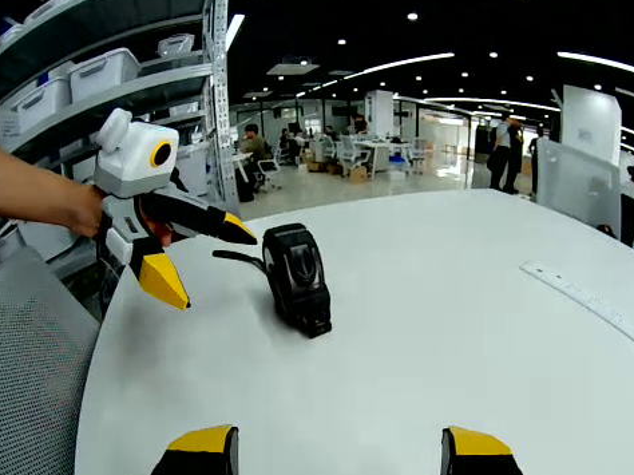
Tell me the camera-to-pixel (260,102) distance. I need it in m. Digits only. 5.42
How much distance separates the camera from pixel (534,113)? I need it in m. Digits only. 3.96
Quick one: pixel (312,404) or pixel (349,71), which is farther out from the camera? pixel (349,71)
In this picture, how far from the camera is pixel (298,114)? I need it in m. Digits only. 5.54
